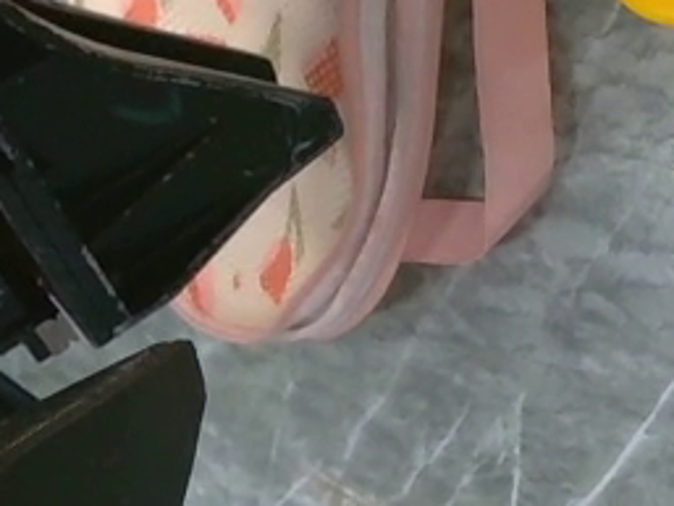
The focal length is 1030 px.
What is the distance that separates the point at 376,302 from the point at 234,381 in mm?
129

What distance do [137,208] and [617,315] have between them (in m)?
0.137

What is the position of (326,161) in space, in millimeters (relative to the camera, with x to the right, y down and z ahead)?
(-2, -28, 320)

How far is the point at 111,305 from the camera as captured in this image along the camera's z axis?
245 millimetres

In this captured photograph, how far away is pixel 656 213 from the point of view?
277mm

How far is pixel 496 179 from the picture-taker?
0.959 ft

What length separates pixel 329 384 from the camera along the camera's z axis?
401 millimetres

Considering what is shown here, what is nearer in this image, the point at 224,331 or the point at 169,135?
the point at 169,135

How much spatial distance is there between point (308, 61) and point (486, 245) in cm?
7.7

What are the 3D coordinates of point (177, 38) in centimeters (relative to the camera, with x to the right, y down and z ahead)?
(-4.2, -5.8, 28.9)

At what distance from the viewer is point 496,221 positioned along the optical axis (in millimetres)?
305

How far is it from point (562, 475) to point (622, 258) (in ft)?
0.265

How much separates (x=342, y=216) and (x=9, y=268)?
110 mm

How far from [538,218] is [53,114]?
0.467ft

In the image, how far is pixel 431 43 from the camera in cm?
29.3

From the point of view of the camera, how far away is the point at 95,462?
12.1 cm

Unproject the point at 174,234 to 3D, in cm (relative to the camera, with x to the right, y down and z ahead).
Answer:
(-3.8, -0.5, 26.0)

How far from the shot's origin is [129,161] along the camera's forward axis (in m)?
0.248

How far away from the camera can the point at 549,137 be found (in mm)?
288
